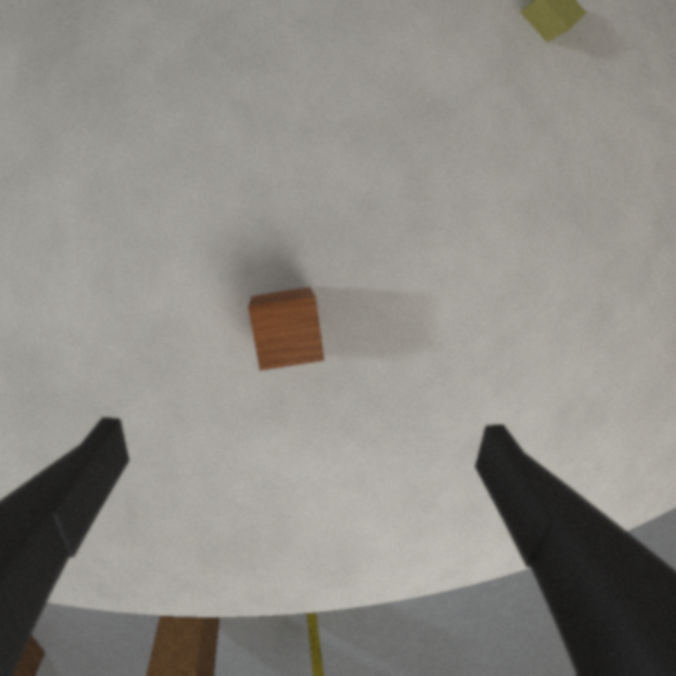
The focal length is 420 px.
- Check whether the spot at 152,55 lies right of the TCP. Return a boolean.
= false
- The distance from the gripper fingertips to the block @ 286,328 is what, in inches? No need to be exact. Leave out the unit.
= 4
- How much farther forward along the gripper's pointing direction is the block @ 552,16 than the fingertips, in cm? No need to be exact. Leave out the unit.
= 15
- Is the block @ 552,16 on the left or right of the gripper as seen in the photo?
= right
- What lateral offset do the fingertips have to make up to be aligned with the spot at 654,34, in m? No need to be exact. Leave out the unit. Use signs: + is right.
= 0.29
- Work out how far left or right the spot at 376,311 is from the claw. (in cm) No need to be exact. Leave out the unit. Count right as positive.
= 4
